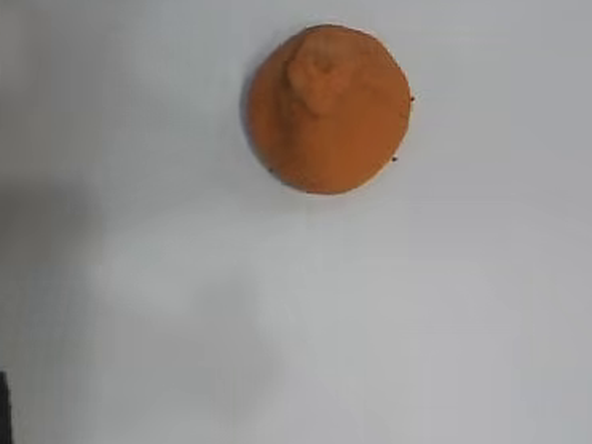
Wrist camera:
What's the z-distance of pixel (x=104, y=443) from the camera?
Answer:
15.7 inches
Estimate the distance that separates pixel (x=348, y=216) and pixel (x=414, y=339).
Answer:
2.7 inches
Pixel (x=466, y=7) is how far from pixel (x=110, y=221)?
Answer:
8.4 inches
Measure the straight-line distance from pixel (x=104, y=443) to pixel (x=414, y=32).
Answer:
10.1 inches
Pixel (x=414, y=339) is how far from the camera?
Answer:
15.3 inches
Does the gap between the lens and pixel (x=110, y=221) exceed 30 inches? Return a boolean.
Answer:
false
